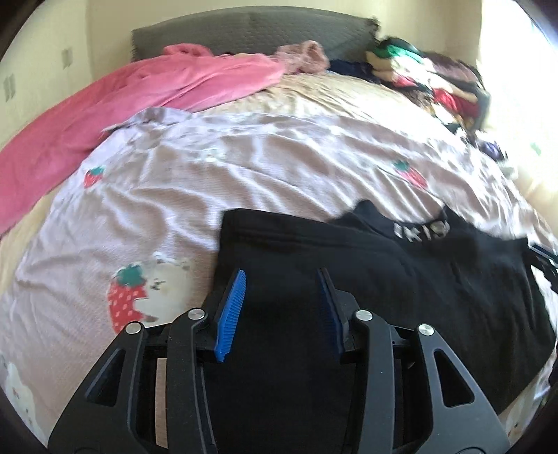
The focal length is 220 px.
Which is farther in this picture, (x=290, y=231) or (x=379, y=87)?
(x=379, y=87)

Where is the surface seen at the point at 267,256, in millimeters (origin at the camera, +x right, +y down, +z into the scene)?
(-8, 24, 150)

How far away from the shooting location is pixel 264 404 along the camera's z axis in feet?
0.308

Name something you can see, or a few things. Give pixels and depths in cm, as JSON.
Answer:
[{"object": "black garment", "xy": [349, 279], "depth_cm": 14.2}, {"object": "pink blanket", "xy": [146, 91], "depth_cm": 44.4}]

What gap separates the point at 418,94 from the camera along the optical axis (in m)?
1.028

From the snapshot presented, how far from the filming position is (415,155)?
322mm

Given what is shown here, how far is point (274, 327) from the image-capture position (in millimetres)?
124

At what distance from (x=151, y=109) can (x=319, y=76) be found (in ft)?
3.563

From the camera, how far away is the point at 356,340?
64mm

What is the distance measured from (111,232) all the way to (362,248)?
26.5cm

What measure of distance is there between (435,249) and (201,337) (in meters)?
0.229

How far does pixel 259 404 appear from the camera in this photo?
9.4cm

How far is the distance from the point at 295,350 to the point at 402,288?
90mm

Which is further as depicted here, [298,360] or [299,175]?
[299,175]

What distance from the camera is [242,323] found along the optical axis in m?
0.124

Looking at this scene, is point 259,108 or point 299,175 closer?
point 299,175

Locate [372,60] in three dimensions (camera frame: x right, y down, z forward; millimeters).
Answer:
(759, -1309, 1242)

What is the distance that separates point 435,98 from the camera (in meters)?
1.028
